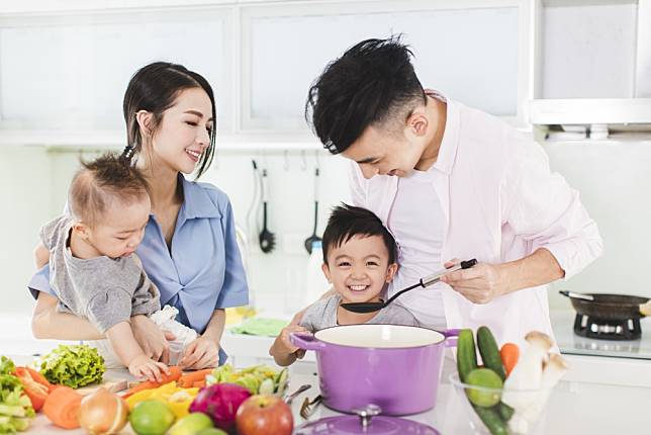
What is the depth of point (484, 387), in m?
1.034
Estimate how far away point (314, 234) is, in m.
3.193
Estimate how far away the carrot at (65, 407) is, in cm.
116.2
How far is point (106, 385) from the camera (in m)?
1.362
